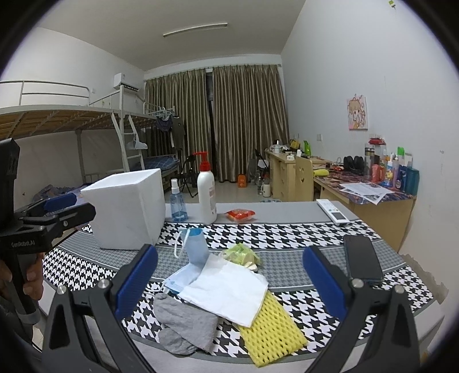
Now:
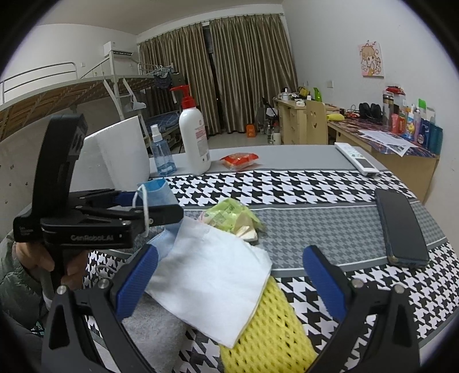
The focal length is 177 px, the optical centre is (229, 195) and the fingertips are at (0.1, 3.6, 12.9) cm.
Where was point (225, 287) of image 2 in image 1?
[239, 295]
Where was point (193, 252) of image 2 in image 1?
[217, 276]
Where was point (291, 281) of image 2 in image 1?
[281, 294]
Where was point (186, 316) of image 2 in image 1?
[217, 312]
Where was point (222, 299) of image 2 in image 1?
[240, 301]
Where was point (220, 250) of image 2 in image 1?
[234, 274]
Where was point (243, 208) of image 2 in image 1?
[249, 250]
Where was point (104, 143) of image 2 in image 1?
[142, 191]
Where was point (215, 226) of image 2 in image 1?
[231, 261]
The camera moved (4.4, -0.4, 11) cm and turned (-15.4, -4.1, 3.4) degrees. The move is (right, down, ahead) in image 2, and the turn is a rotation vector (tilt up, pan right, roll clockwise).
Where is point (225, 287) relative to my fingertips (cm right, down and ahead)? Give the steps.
Match in image 1: (239, 295)
Lens distortion: too large to triangulate
Depth by eye: about 13.8 cm
Right of the camera: about -0.4 cm
Down from the camera: about 7.9 cm
From the fingertips = (right, down, depth) - fingertips = (-0.4, 7.9, 13.8) - (0.1, 3.6, 12.9) = (-0.5, 4.3, 0.9) cm
Would the fingertips close on that exact spot? no
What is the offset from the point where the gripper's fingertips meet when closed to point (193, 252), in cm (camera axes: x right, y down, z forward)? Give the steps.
Match in image 1: (217, 276)
Lens distortion: small
With the camera's turn undone = (217, 276) rotated by (15.4, 4.1, -3.4) degrees = (233, 224)
Shift in x = 233 - 193 = 40 px
Pixels from centre = 233 - 229 = 4 px
Depth = (focal length * move right - pixels from centre * move ahead) / shift = (177 * 4.4 - 4 * 11) / 40 = (778.8 - 44) / 40 = 734.8 / 40 = 18.4 cm
Right of the camera: about -4.0 cm
Down from the camera: about 6.2 cm
From the fingertips = (right, down, depth) - fingertips = (-4.0, 6.2, 18.4) - (0.1, 3.6, 12.9) = (-4.1, 2.6, 5.5) cm
Would the fingertips close on that exact spot? no
